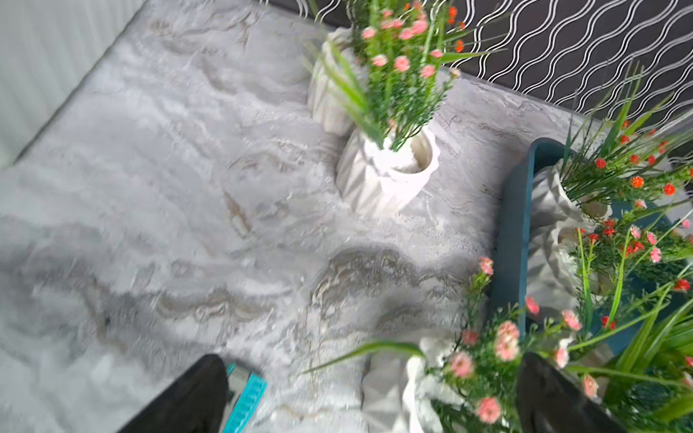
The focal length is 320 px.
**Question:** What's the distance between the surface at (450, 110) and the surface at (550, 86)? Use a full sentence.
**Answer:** As the crow flies, the surface at (450, 110) to the surface at (550, 86) is 26 centimetres.

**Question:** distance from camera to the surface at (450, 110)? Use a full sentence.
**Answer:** From the lens, the surface at (450, 110) is about 48 centimetres away.

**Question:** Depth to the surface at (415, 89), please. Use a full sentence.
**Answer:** The scene depth at the surface at (415, 89) is 27 centimetres.

